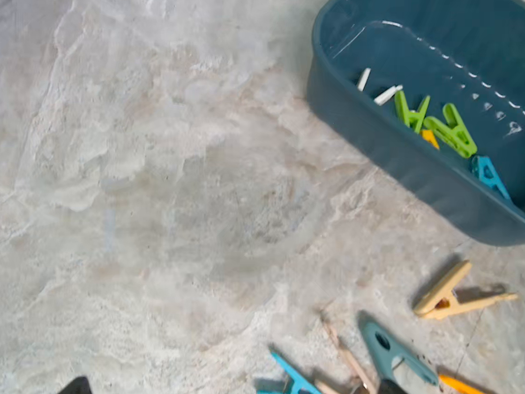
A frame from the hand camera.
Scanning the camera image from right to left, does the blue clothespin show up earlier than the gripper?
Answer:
yes
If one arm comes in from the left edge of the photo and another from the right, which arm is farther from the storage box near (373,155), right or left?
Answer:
left
